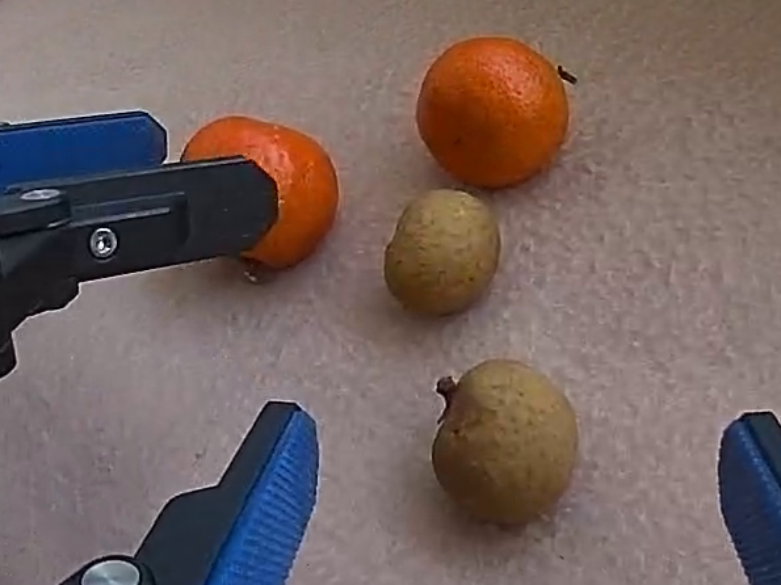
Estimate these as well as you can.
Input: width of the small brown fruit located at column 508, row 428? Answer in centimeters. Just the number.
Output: 2.5
